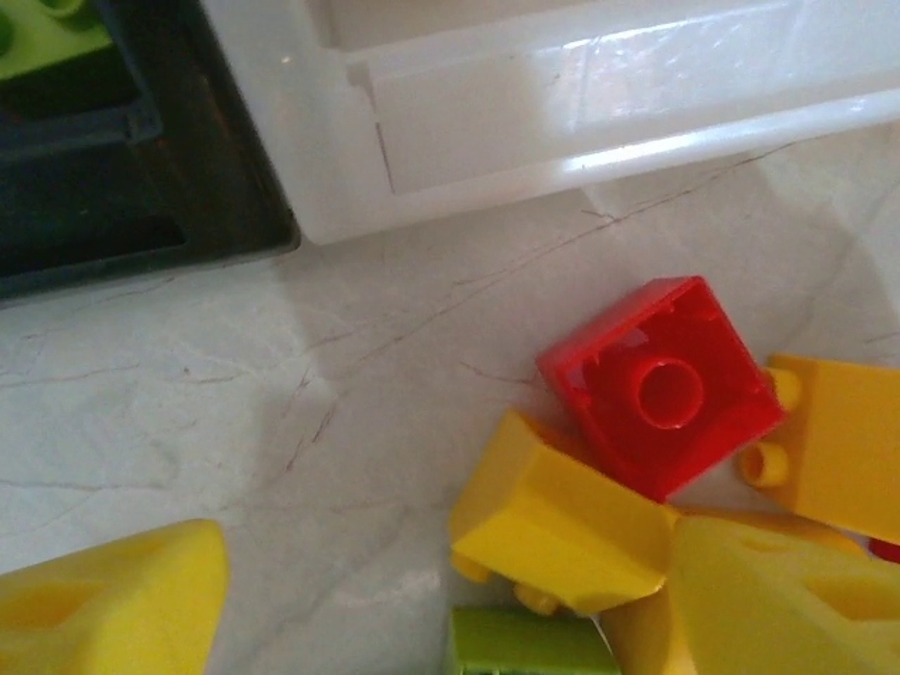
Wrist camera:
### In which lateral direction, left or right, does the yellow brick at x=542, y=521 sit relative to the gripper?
Right

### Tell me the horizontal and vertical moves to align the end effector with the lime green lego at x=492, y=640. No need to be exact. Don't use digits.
One centimetre to the right / three centimetres down

